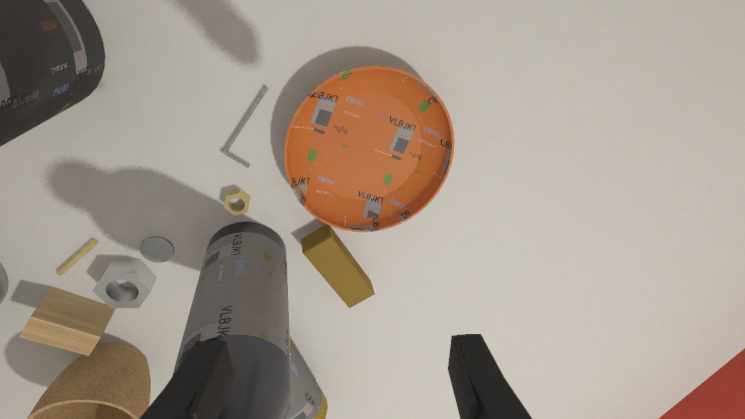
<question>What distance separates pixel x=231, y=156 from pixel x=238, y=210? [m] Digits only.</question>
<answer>0.039</answer>
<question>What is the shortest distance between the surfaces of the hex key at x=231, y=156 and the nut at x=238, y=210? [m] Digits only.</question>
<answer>0.017</answer>
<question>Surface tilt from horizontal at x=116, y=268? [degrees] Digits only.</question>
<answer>88</answer>
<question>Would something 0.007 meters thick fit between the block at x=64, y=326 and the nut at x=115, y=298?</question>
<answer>yes</answer>
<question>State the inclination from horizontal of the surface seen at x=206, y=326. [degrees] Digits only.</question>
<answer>90</answer>
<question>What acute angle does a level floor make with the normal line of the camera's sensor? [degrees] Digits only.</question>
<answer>59</answer>
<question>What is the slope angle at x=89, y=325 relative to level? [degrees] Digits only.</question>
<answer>90</answer>
